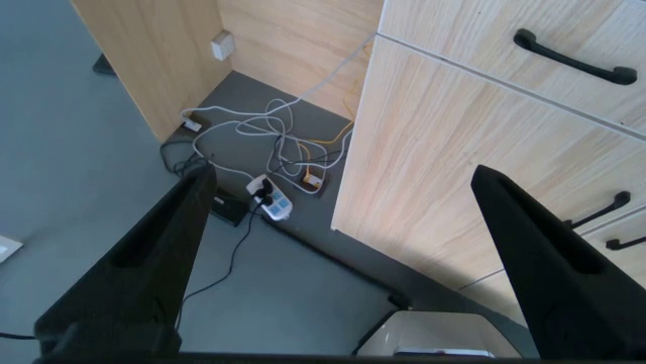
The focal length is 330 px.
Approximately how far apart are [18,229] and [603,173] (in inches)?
55.97

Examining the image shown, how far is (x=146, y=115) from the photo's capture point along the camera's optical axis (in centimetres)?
106.4

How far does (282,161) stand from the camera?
116.9 cm

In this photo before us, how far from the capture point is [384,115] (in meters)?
0.563

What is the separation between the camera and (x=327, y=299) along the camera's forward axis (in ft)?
3.257

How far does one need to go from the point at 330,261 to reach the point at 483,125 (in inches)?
26.46

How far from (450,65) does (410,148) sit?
0.183m

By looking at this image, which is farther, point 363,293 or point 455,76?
point 363,293

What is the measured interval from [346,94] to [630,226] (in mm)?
842

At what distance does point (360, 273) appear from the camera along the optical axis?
1.026 metres

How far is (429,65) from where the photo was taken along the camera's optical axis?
0.450m

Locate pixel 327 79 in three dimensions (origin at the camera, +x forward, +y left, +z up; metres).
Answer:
(1.130, -0.017, 0.361)

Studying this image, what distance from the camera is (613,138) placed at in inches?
16.33

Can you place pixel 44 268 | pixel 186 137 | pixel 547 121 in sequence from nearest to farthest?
pixel 547 121
pixel 44 268
pixel 186 137

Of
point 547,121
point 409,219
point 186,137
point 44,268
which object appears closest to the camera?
point 547,121

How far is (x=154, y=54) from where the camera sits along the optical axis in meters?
0.985

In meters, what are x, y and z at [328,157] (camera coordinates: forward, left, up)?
(1.185, -0.021, 0.105)

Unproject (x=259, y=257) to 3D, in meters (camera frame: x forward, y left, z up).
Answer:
(1.032, 0.192, -0.215)

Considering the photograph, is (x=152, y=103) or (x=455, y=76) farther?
(x=152, y=103)

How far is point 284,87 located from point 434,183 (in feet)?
2.690

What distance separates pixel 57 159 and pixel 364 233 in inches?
41.22

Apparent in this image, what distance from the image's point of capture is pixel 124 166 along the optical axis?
3.710 ft

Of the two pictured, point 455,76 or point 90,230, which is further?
point 90,230
